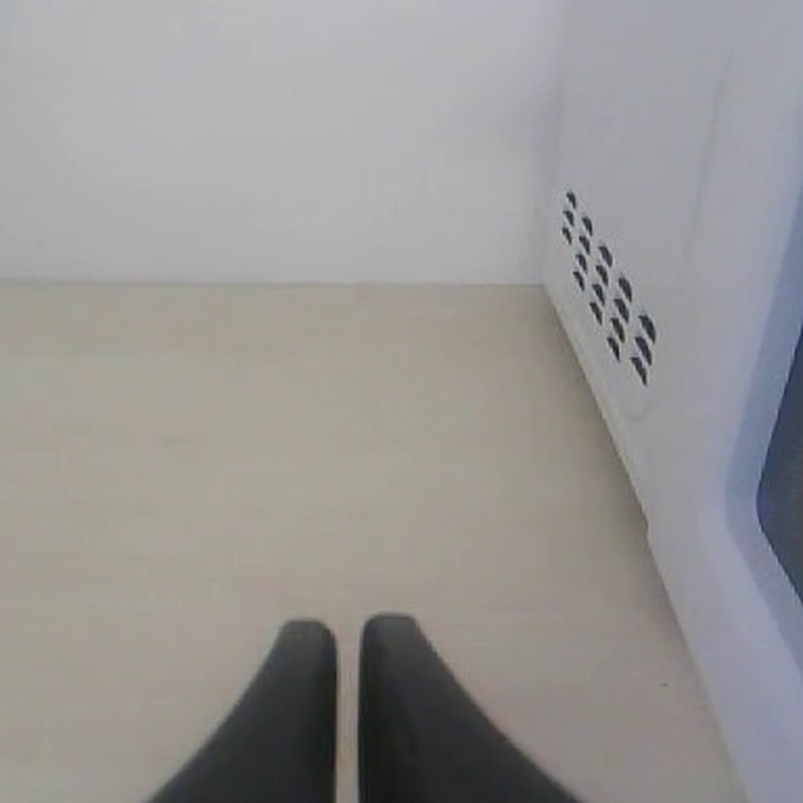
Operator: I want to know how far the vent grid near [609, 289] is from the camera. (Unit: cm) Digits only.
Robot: 46.4
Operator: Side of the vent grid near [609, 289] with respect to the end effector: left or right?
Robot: right
